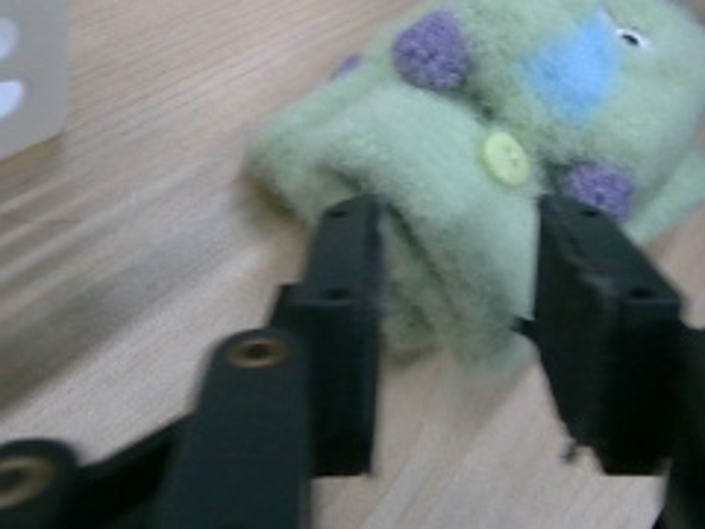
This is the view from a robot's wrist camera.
- From where this photo was taken, how far away is the purple pompom @ (433,54), in cm? Tell me briefly.
- Roughly 13.2 centimeters from the viewpoint.
- Where along the depth axis is the green plush toy, counting from the camera, in cm? Answer in a sentence.
- The camera is 13.3 centimeters from the green plush toy.
- How much is the width of the purple pompom @ (433,54), in cm? Answer in a sentence.
- My estimate is 1.5 centimeters.
